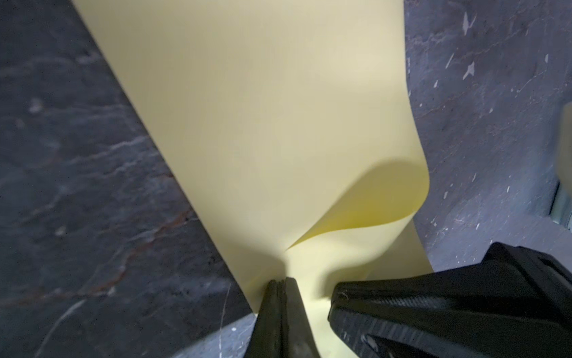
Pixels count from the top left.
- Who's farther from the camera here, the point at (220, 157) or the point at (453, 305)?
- The point at (453, 305).
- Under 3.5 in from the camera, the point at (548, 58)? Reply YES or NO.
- NO.
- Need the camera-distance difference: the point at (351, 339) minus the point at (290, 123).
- 1.1 in.
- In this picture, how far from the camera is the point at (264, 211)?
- 3.2 in.
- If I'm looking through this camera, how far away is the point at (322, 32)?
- 2.8 in.
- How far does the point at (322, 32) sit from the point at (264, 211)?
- 2.3 in.
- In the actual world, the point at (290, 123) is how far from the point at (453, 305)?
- 4.0 in.
